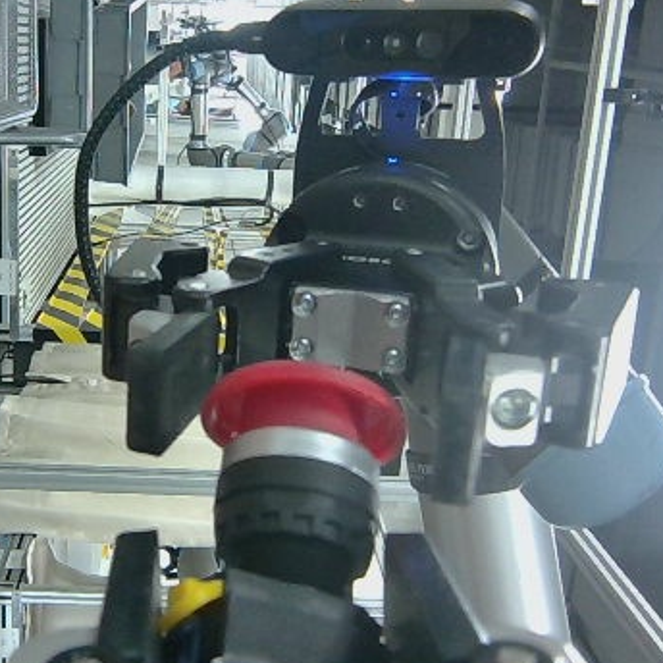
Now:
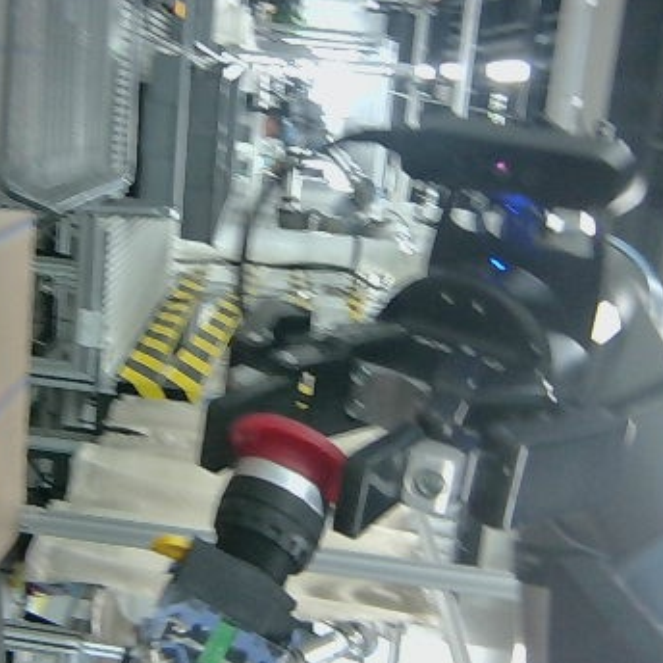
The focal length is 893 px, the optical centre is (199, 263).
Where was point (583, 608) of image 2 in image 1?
on the gripper
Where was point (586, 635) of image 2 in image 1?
on the gripper
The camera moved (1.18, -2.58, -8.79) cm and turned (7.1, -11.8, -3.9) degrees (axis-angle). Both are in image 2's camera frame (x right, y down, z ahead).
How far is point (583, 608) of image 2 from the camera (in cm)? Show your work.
In image 1: it moves with the camera, so can't triangulate
Depth by eye ≈ 13.2 cm
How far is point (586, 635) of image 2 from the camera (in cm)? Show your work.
In image 1: it moves with the camera, so can't triangulate
Depth by eye ≈ 13.0 cm
